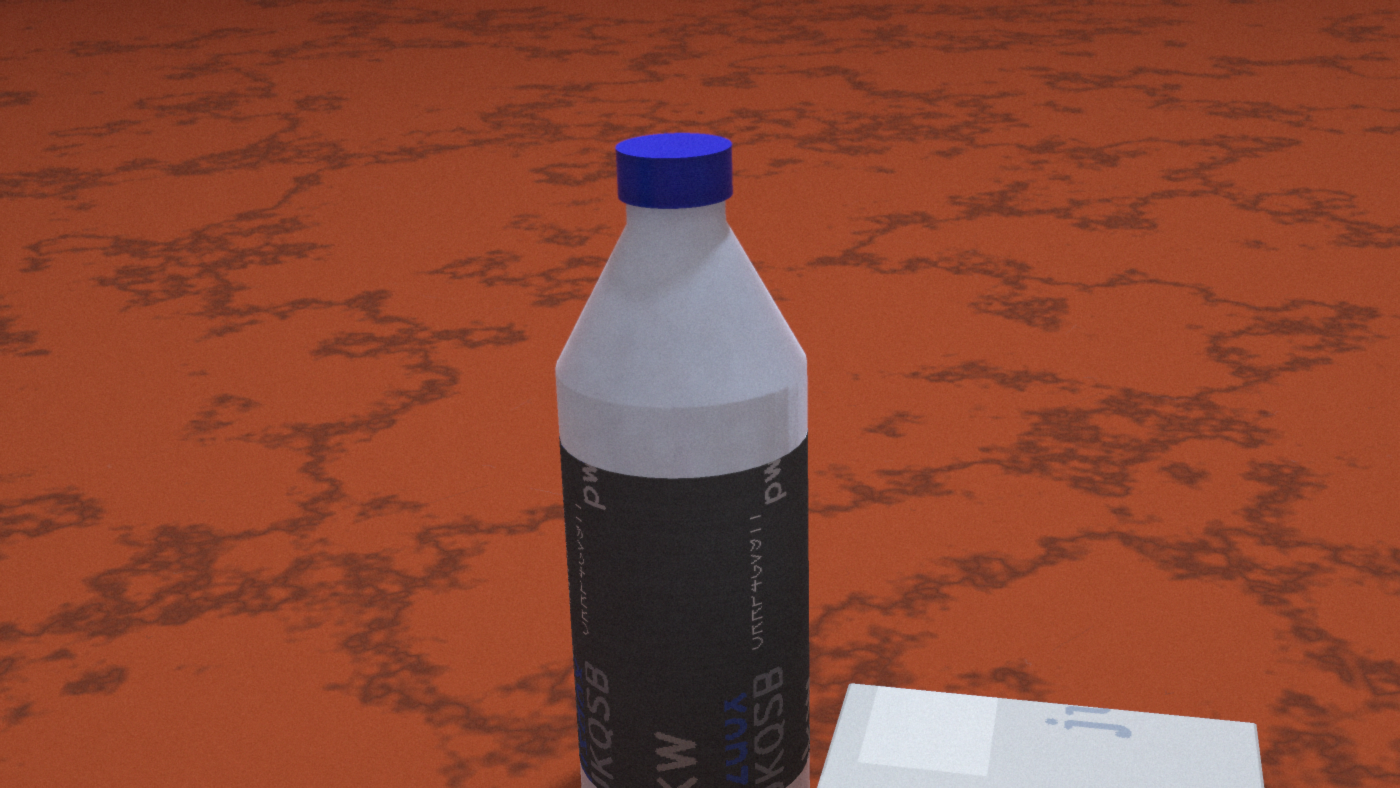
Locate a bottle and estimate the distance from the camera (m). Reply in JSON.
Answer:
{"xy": [685, 495], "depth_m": 0.427}

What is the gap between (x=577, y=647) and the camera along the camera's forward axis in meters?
0.47

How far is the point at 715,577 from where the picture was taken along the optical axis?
1.430ft

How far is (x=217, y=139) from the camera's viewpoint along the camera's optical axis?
55.90 inches

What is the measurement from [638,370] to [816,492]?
0.29 metres

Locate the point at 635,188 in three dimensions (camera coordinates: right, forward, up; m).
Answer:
(-0.016, 0.421, 0.052)

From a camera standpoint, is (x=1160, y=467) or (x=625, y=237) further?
(x=1160, y=467)

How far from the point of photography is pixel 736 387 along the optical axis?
0.42 m

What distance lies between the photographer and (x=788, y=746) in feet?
1.54

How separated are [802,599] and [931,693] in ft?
0.17

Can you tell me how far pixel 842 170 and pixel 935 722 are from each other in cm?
87.4

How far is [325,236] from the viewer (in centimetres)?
111.0

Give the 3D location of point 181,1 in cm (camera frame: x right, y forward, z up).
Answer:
(-72.1, 231.6, 54.6)

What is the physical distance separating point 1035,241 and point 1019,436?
12.92 inches

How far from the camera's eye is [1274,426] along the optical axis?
0.75 m

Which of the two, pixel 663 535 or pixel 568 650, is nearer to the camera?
pixel 663 535

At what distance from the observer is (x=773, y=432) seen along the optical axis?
0.43 meters

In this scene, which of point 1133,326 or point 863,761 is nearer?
point 863,761
